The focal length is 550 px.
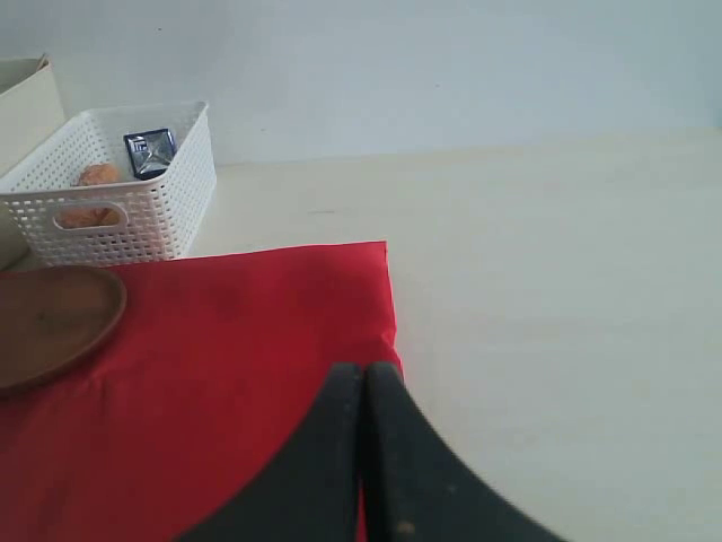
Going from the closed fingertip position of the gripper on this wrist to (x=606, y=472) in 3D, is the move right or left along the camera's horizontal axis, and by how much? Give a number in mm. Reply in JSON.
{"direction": "right", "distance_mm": 132}

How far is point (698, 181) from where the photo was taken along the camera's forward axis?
56.9 centimetres

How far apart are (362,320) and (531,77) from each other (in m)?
0.396

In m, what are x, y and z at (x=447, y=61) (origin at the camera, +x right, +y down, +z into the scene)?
(0.100, -0.210, 0.629)

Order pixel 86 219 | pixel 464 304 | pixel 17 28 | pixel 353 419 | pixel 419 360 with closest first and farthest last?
pixel 353 419, pixel 419 360, pixel 464 304, pixel 86 219, pixel 17 28

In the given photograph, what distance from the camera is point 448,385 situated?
36.0 cm

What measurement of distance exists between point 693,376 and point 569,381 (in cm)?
7.7

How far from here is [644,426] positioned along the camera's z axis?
1.066 feet

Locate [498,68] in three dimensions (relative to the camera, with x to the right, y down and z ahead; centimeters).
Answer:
(15.8, -20.4, 63.4)

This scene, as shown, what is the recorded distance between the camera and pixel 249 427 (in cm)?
33.2

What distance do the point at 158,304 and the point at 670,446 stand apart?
0.359 metres

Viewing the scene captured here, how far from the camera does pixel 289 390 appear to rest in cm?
35.6

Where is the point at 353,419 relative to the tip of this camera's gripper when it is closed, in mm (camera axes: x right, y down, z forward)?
(-2, -6, -28)

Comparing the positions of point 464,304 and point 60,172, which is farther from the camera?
point 60,172

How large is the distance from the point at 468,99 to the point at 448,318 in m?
0.335

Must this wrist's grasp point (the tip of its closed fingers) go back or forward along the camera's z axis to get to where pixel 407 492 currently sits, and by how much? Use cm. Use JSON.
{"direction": "back", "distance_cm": 4.9}

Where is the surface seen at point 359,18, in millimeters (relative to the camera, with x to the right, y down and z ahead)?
(1, -248, 604)

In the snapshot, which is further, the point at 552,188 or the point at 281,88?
the point at 281,88

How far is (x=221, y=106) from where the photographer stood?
2.158 ft

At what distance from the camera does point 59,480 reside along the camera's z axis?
0.311 m

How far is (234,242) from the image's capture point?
0.533m

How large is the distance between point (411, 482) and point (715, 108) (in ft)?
2.448

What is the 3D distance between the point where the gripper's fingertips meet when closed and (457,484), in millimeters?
49

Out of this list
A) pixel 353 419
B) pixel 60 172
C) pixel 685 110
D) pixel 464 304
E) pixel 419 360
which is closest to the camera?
pixel 353 419

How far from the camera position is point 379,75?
25.10 inches

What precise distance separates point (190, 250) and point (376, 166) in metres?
0.244

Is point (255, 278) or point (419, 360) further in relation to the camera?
point (255, 278)
